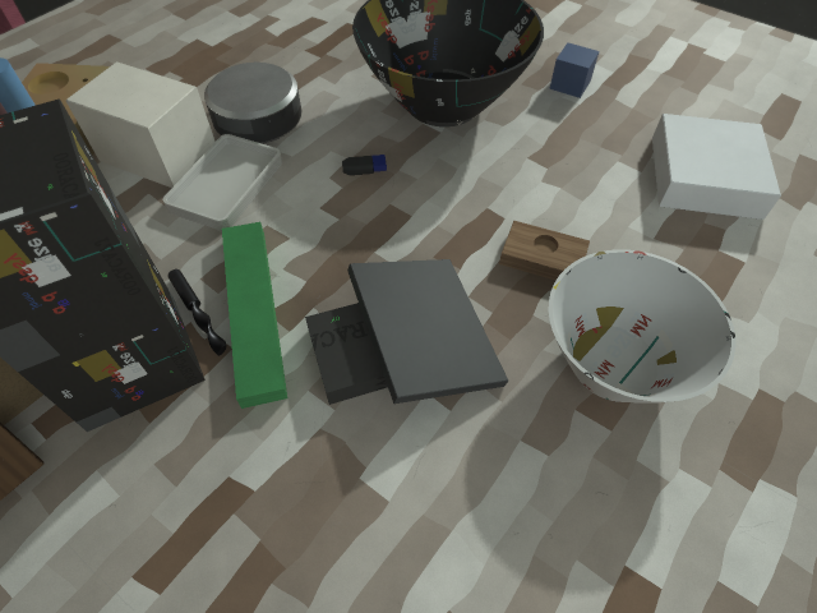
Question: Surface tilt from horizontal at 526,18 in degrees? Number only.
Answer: 70

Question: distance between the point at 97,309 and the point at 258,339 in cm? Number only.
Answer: 11.4

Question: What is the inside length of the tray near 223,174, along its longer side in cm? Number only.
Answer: 9.1

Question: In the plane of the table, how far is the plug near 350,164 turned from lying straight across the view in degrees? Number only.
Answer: 7

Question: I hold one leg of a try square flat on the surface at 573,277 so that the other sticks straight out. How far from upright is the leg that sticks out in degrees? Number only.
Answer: 66

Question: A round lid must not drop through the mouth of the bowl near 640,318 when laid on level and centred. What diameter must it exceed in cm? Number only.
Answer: 10.7

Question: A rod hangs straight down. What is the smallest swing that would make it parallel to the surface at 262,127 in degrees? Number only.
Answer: 0

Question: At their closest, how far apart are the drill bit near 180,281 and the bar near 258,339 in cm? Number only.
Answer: 0.5

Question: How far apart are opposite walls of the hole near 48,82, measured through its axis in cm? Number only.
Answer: 3.6

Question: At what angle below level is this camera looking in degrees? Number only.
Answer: 55

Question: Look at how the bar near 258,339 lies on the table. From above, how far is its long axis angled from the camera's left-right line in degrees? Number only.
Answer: 76

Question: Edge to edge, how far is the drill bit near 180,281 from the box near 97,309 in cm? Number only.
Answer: 0.4

